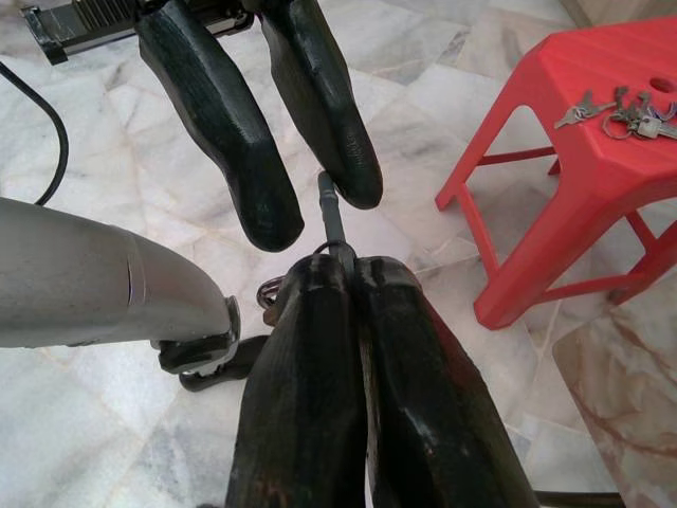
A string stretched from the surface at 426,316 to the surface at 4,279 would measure 26 centimeters.
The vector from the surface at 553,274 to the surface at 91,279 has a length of 66 centimeters.
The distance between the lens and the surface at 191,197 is 101 centimeters.
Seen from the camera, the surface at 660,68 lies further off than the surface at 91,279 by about 29 centimeters.
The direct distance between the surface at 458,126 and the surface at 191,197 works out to 69 centimeters.
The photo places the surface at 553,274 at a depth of 69 centimeters.
